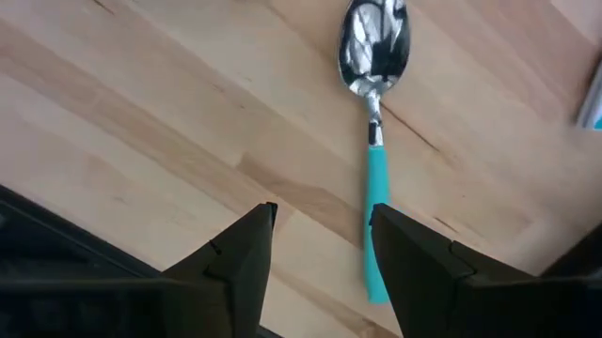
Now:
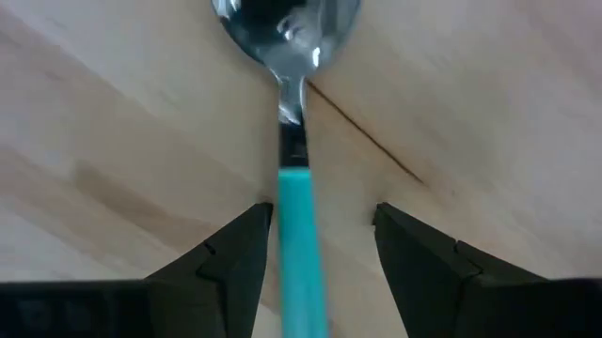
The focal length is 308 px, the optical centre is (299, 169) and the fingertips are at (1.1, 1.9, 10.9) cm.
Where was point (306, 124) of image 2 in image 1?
[381, 122]
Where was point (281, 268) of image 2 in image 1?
[366, 210]
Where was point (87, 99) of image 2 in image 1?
[255, 117]
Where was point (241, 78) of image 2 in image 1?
[342, 102]
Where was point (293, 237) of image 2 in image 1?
[374, 188]
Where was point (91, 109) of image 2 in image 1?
[257, 122]
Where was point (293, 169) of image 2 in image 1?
[374, 148]
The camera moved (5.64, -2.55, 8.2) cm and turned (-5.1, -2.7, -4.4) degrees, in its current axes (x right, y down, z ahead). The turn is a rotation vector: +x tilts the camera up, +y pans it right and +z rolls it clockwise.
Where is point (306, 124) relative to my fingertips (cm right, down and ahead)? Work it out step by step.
In image 1: (381, 122)
Lens distortion: small
With the camera's turn undone = (381, 122) rotated by (5.1, 2.7, 4.4) degrees = (403, 100)
Disparity in x = 403 − 306 = 97 px
Pixels from centre = 403 − 299 = 104 px
Depth = (focal length × move right − pixels from centre × move ahead) / disparity = (308 × 5.64 − 104 × 8.2) / 97 = (1737.12 − 852.8) / 97 = 884.32 / 97 = 9.1 cm
Right of the camera = (x − centre x) × depth / focal length = (306 − 299) × 9.1 / 308 = 0.2 cm
Down from the camera = (y − centre y) × depth / focal length = (124 − 169) × 9.1 / 308 = -1.3 cm
From the fingertips = (right, down, depth) − fingertips = (0.2, -1.3, 9.1) − (1.1, 1.9, 10.9) = (-0.9, -3.2, -1.8) cm
Between the fingers? no
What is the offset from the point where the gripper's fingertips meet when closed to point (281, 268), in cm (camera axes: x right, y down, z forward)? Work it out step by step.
In image 1: (366, 210)
Lens distortion: small
With the camera's turn undone = (366, 210) rotated by (5.1, 2.7, 4.4) degrees = (378, 188)
Disparity in x = 378 − 281 = 97 px
Pixels from centre = 378 − 299 = 79 px
Depth = (focal length × move right − pixels from centre × move ahead) / disparity = (308 × 5.64 − 79 × 8.2) / 97 = (1737.12 − 647.8) / 97 = 1089.32 / 97 = 11.2 cm
Right of the camera = (x − centre x) × depth / focal length = (281 − 299) × 11.2 / 308 = -0.7 cm
Down from the camera = (y − centre y) × depth / focal length = (268 − 169) × 11.2 / 308 = 3.6 cm
From the fingertips = (right, down, depth) − fingertips = (-0.7, 3.6, 11.2) − (1.1, 1.9, 10.9) = (-1.8, 1.7, 0.3) cm
Between the fingers? maybe
